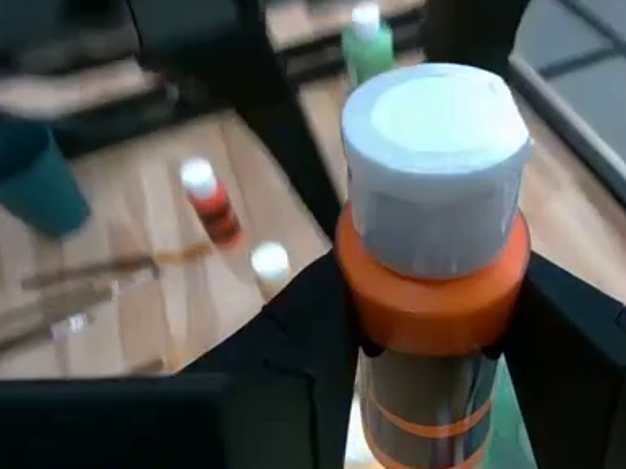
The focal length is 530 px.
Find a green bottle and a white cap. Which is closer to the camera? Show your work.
Green bottle: pixel (367, 39), depth: about 50.7 cm
White cap: pixel (432, 124), depth: about 7.2 cm
Compare the depths: 7.2 < 50.7
Answer: white cap
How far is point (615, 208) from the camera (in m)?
0.542
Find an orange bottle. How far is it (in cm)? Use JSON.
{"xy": [205, 190], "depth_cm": 47.1}
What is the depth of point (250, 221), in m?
0.552
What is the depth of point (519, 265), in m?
0.083
